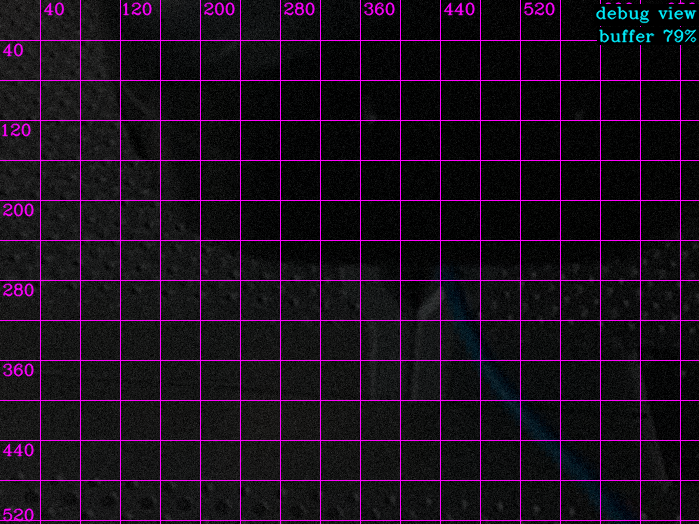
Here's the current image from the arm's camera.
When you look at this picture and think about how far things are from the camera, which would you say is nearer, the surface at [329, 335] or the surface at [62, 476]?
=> Of the surface at [329, 335] and the surface at [62, 476], the lower depth value goes to the surface at [62, 476].
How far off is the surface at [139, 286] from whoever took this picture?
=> The surface at [139, 286] lies at roughly 59.1 centimetres from the camera.
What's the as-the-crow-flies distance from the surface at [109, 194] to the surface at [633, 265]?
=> The distance separating the surface at [109, 194] and the surface at [633, 265] is roughly 36.5 centimetres.
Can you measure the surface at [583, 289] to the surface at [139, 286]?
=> From the surface at [583, 289] to the surface at [139, 286] it is 29.3 centimetres.
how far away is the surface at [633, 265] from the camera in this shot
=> The distance between the lens and the surface at [633, 265] is 64.9 centimetres.
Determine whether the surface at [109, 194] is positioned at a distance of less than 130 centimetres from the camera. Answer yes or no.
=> yes
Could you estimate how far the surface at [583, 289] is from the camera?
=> The surface at [583, 289] sits 62.8 centimetres from the camera.
